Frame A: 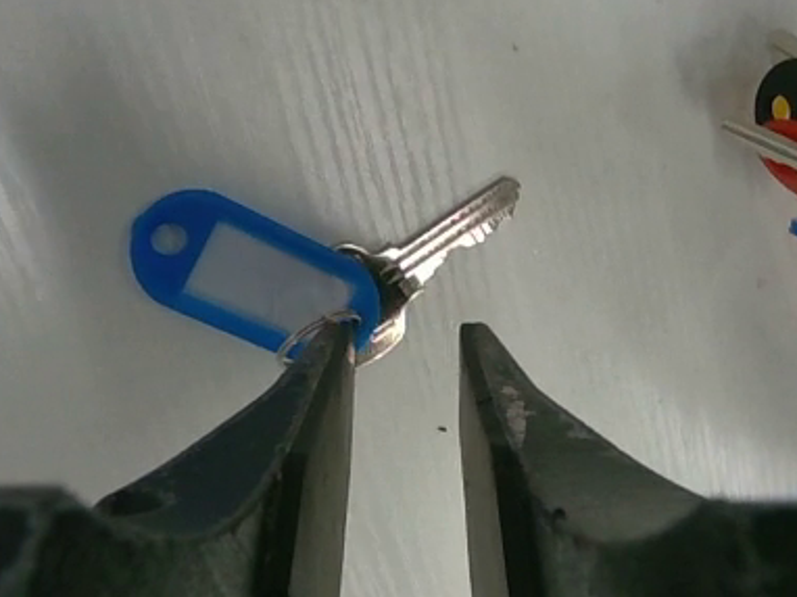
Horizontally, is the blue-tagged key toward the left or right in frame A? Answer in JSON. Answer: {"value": "left"}
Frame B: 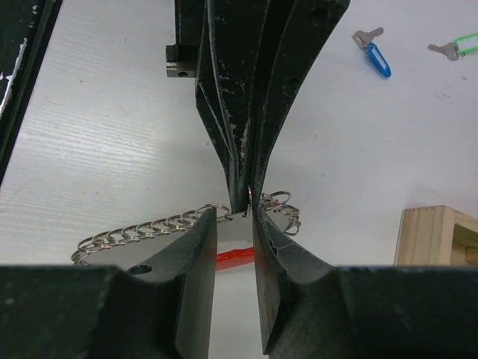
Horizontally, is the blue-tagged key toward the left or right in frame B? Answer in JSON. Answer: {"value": "right"}
